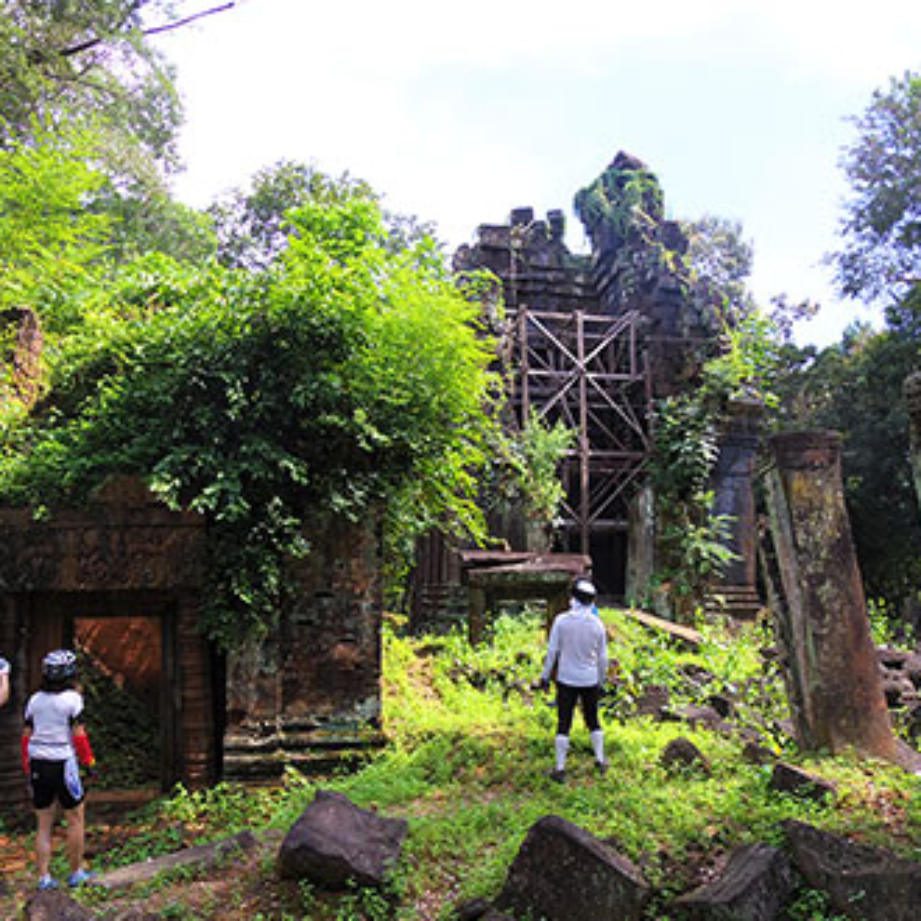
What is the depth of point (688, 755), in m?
6.082
